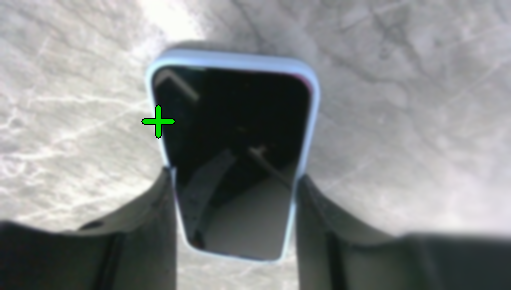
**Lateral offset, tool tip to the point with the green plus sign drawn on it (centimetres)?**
Left by 4.1 cm

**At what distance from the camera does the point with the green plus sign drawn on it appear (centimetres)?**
12.5 cm

